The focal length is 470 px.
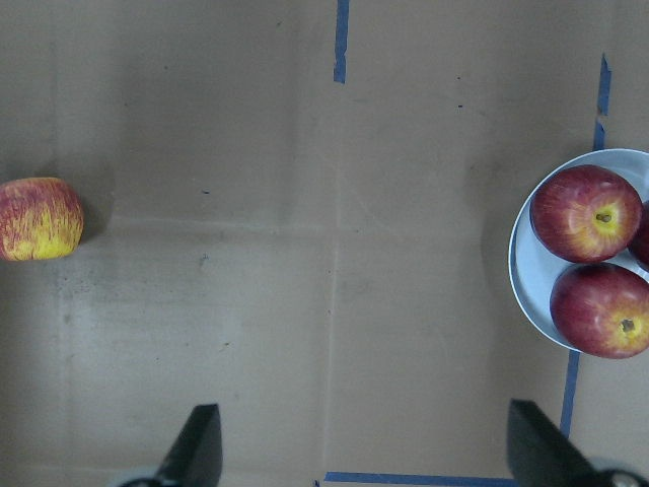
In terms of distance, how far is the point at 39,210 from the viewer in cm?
37.0

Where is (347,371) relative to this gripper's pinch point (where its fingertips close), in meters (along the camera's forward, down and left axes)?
(0.285, 0.062, -0.008)

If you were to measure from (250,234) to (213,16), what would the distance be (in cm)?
19.1

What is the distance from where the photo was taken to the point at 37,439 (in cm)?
44.9

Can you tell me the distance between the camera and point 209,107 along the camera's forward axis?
41.5 centimetres

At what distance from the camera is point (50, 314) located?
43.6 centimetres

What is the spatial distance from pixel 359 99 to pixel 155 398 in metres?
0.34

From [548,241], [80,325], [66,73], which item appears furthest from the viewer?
[80,325]

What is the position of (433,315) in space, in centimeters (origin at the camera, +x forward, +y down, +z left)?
(44.0, 6.5, -10.1)

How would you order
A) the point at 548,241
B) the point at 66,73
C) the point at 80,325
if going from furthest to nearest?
the point at 80,325 → the point at 66,73 → the point at 548,241

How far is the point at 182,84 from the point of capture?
0.41 meters

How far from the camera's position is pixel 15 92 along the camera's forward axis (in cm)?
41.2

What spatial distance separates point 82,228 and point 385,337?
0.29 metres

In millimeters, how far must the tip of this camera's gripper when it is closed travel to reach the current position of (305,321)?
281

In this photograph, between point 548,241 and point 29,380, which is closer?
point 548,241

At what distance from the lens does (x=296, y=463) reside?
456 millimetres

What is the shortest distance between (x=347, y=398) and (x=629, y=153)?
0.33 metres

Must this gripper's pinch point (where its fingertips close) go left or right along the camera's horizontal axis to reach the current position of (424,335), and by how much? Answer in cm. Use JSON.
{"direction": "right", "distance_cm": 8.0}

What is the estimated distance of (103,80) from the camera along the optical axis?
1.349 ft

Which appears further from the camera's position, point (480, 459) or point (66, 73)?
point (480, 459)

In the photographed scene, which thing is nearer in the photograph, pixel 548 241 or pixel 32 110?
pixel 548 241

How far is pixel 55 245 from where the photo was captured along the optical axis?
14.89 inches

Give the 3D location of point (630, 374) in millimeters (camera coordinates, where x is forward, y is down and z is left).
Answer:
(449, 124, -292)

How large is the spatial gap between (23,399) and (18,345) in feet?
0.17

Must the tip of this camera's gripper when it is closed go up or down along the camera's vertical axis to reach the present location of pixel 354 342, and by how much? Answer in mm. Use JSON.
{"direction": "down", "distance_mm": 34}

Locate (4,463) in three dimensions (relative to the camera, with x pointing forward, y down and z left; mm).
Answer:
(452, 211, 311)

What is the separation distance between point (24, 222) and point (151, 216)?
98mm
